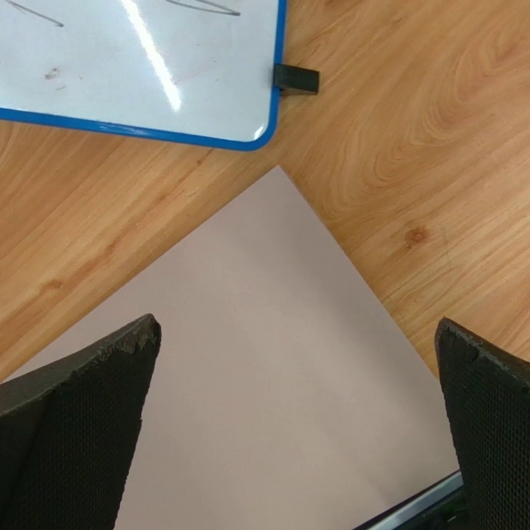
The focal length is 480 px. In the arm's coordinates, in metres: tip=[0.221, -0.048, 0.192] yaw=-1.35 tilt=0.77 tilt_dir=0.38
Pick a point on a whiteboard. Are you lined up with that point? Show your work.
Whiteboard: pixel (149, 68)
Where the gripper would land if it went straight down: (338, 267)
Offset right in the image ~ -0.100 m
Offset up in the image ~ 0.115 m
Image right, in the arm's axes = (cos(yaw), sin(yaw)) = (cos(-1.35), sin(-1.35)) = (0.219, -0.976)
Image up, in the arm's axes = (-sin(yaw), cos(yaw)) = (0.976, 0.219)
Move = offset right * image right + offset up * image up = -0.100 * (0.219, -0.976) + 0.115 * (0.976, 0.219) = (0.090, 0.123) m
New position = tip + move = (0.221, -0.048) + (0.090, 0.123) = (0.311, 0.075) m
Distance to move = sqrt(0.090**2 + 0.123**2) = 0.152 m
Lined up (within 0.02 m)? 0.152 >= 0.02, so no
